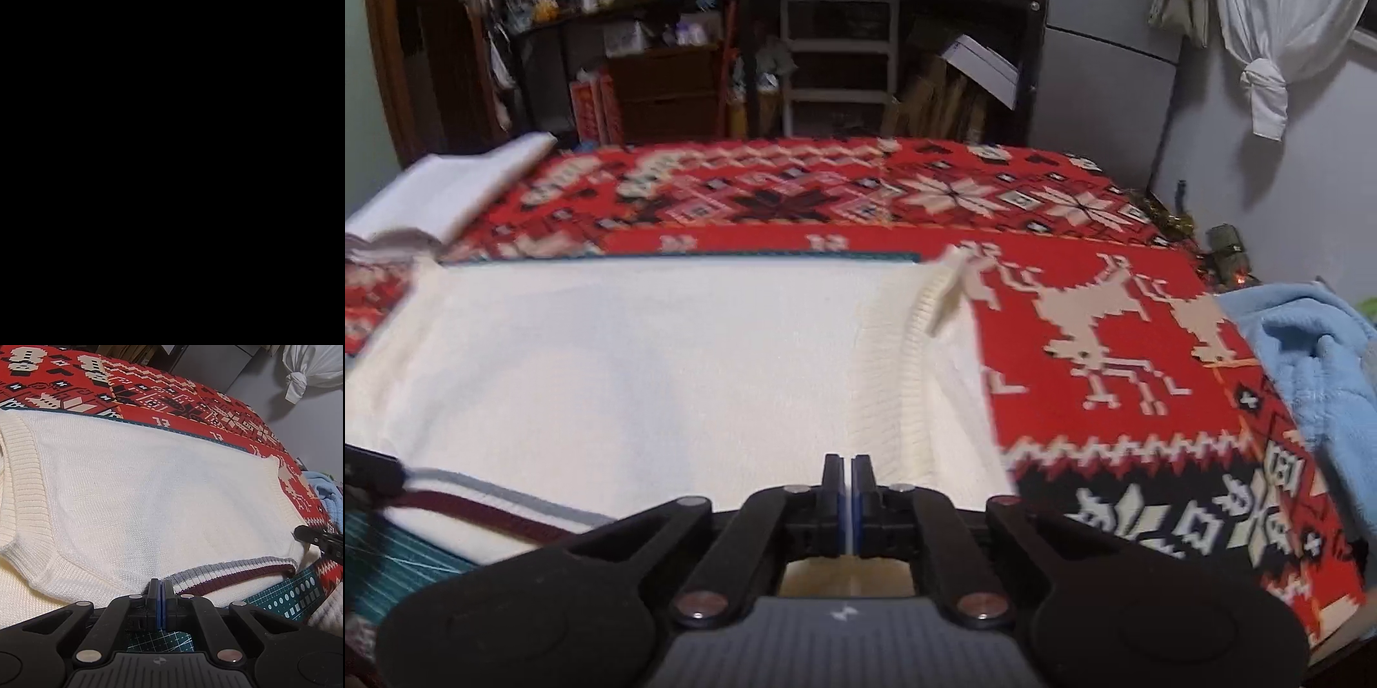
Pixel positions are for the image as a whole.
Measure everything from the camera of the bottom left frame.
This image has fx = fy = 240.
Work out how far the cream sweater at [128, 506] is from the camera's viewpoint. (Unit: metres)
Roughly 0.19 m
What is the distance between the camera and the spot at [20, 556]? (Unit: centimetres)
Roughly 12 cm
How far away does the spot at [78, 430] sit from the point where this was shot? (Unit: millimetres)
Roughly 206 mm
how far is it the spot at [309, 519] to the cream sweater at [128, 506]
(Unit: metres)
Roughly 0.39 m
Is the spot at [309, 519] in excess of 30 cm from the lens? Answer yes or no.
Yes
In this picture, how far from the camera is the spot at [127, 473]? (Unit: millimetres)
Roughly 210 mm
